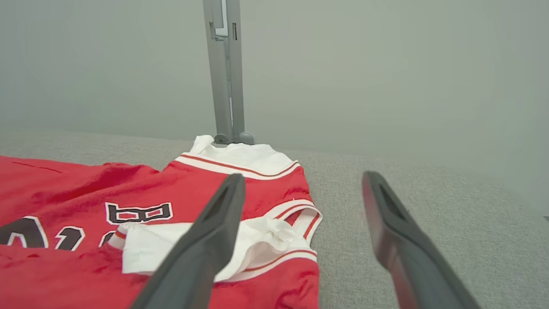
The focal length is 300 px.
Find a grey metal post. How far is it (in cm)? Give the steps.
Pixel: (222, 38)
Edge pixels: (207, 45), (241, 42)
Apparent size = sqrt((241 - 207)^2 + (45 - 42)^2) = 34 px
Actual size: about 7.6 cm
Distance = focal length * actual size / apparent size = 300 * 7.6 / 34 = 67.1 cm
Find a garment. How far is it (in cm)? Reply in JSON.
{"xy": [59, 230], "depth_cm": 26.0}
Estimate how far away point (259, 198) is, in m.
0.309
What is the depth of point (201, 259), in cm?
7.4
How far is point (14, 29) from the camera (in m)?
0.691
